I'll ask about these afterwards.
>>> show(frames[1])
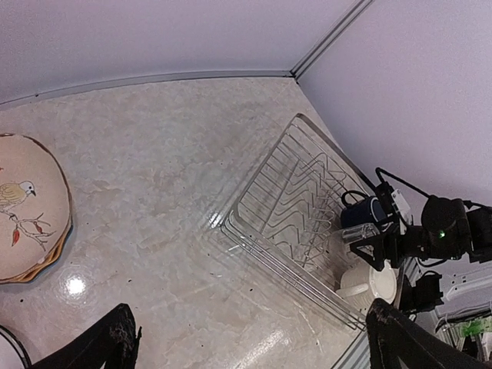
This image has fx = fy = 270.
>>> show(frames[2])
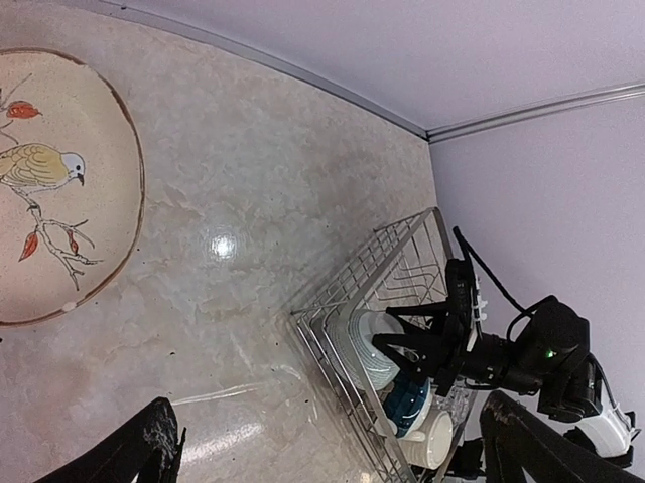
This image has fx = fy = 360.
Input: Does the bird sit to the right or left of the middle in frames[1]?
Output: left
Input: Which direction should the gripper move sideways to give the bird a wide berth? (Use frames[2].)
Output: right
